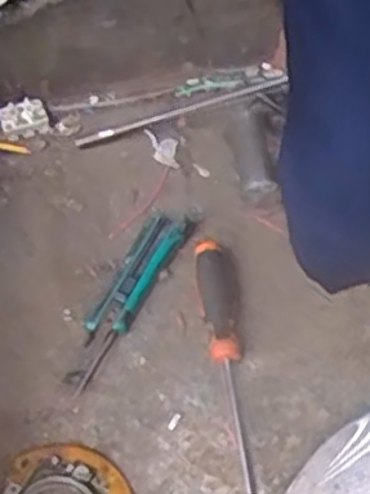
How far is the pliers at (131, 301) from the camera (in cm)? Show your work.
Opposite edges: (177, 216), (67, 383)
Physical size across the view: about 17.3 cm
Size in pixels = sqrt((177 - 67)^2 + (383 - 216)^2) = 200 px
Focal length: about 850 px
Depth = focal length * physical size / size in pixels = 850 * 17.3 / 200 = 73.5 cm
